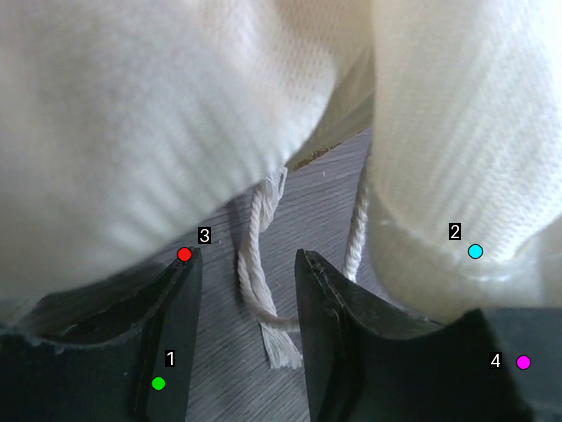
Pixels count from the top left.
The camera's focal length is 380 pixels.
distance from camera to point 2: 6.3 cm
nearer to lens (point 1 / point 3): point 1
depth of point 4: 3.3 cm
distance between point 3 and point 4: 11.9 cm
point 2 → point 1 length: 6.4 cm
